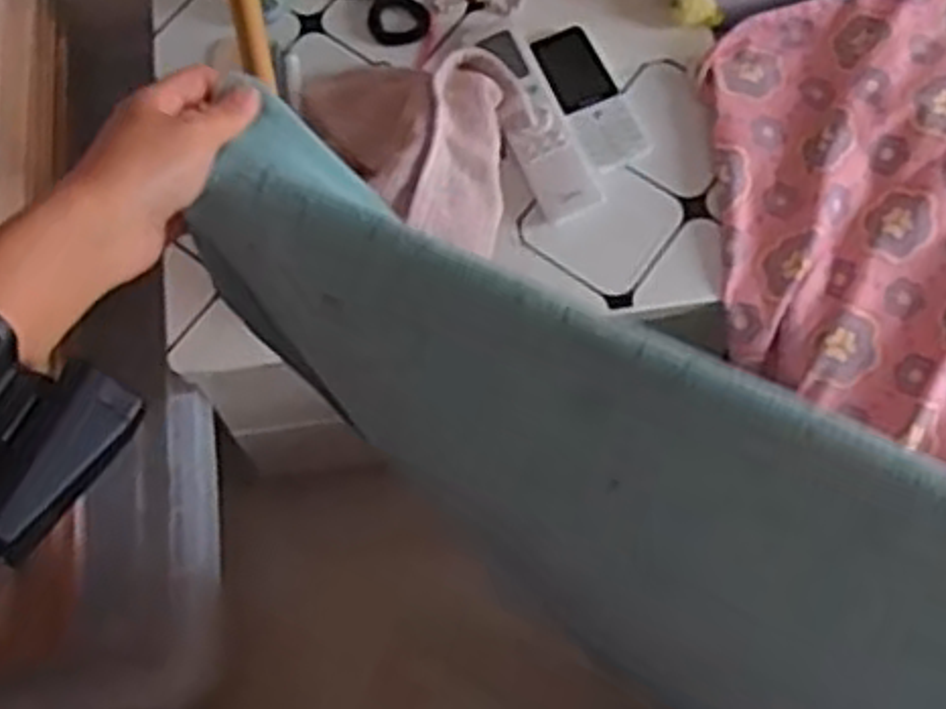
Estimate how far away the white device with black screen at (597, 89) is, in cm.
98.1
